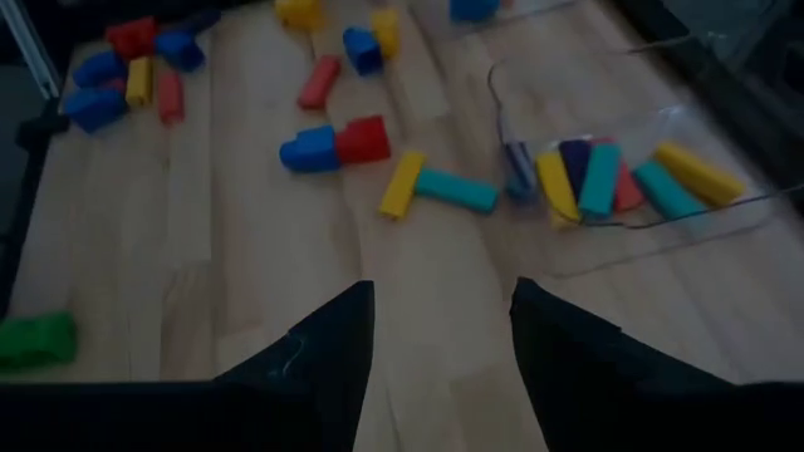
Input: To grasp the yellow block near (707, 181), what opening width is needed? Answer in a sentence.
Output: The yellow block near (707, 181) has a width of 2.7 centimetres.
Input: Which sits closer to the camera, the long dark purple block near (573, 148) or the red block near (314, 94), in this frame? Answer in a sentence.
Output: Between the long dark purple block near (573, 148) and the red block near (314, 94), the one more in the foreground is the long dark purple block.
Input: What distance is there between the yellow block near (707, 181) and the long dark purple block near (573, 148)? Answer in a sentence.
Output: Measured point to point, the yellow block near (707, 181) and the long dark purple block near (573, 148) are 11.6 centimetres apart.
